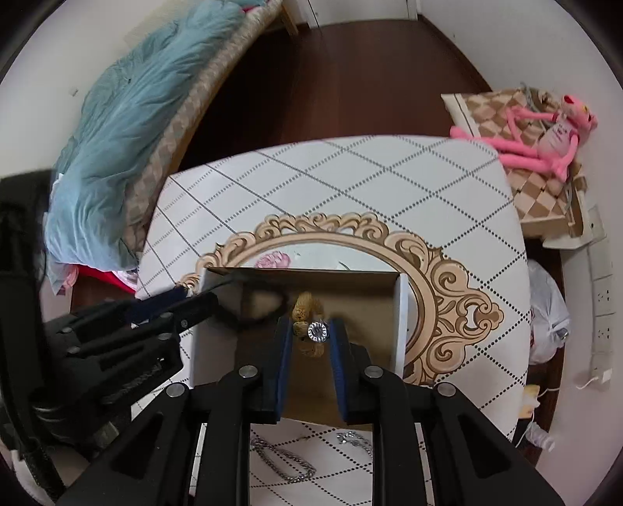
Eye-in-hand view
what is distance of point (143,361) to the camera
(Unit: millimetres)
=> 77 millimetres
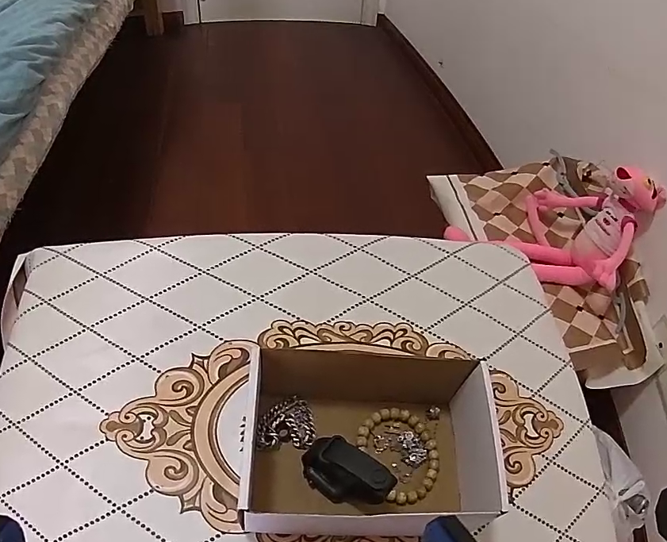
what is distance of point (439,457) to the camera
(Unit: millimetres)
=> 376 millimetres
